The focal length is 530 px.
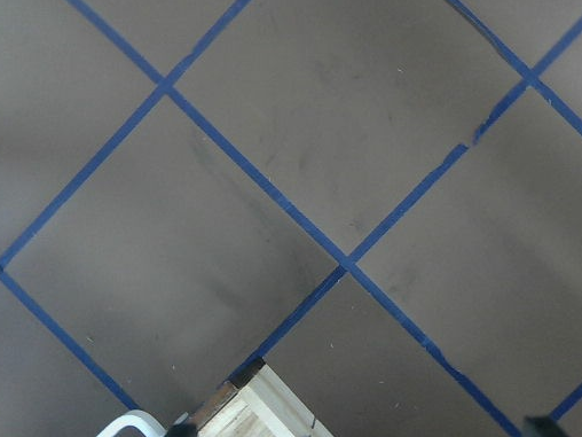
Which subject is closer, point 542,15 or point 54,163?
point 542,15

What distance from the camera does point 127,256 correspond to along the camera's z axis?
51.3 centimetres

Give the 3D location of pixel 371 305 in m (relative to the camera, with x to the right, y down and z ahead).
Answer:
(0.076, 0.082, 0.494)

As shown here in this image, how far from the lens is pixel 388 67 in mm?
490

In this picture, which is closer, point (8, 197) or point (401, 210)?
point (401, 210)

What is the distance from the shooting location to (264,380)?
372mm

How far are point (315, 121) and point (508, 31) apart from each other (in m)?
0.192

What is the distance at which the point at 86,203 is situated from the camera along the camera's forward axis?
0.516 meters

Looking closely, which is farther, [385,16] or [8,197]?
[8,197]

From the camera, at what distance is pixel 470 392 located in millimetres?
487

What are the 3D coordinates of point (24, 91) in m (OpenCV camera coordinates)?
(-0.251, -0.120, 0.519)

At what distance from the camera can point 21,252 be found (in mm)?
522

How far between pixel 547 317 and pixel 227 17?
0.406 m

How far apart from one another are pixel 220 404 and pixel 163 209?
0.768 feet

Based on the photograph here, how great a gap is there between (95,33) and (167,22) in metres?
0.069

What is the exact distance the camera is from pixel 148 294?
51.2 centimetres

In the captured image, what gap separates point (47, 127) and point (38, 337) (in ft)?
0.660

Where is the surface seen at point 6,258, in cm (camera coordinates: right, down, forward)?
(-27.3, 3.9, 52.3)

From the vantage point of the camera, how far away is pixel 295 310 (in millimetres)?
500

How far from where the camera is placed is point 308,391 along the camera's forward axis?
1.640 ft

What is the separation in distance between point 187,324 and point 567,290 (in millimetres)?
357
